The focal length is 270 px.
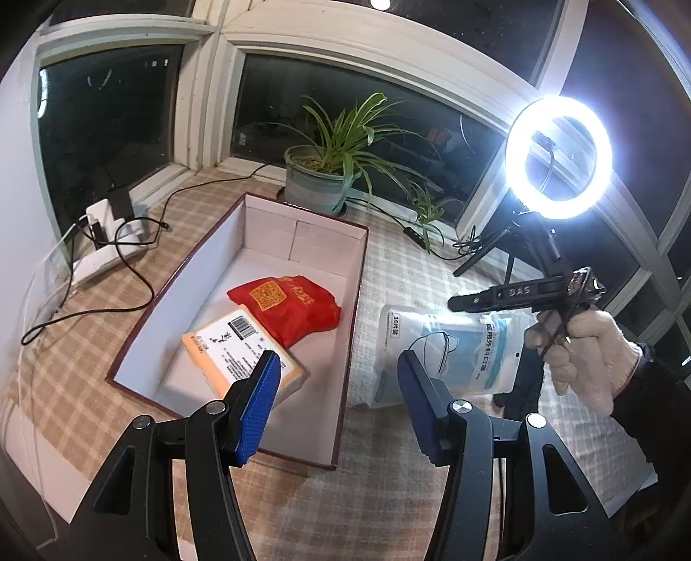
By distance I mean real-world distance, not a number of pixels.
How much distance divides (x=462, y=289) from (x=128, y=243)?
1.985 feet

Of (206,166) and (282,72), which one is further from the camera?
(206,166)

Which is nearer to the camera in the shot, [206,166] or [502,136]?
[502,136]

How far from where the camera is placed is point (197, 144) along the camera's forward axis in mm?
496

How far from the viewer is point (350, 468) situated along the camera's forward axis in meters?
0.234

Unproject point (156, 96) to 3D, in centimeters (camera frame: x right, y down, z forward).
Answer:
(-37.3, -38.6, 33.0)

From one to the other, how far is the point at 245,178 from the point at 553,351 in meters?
0.665

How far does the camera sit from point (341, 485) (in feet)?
0.714

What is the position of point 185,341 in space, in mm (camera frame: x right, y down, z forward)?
(-161, 56, 237)

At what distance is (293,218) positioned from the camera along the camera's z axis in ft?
1.202

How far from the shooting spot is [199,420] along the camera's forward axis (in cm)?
6.6

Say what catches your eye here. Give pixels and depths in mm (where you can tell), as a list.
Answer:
- orange-and-white packet (241,352): 245 mm
- red packet (287,308): 301 mm
- box (353,277)

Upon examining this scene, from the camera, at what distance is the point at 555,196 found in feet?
1.250

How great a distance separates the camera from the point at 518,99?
0.346 meters

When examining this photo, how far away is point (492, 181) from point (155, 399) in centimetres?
72.8

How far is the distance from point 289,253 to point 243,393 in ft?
1.128

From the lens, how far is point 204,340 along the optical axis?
0.790 feet

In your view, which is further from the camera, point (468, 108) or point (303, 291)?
point (468, 108)
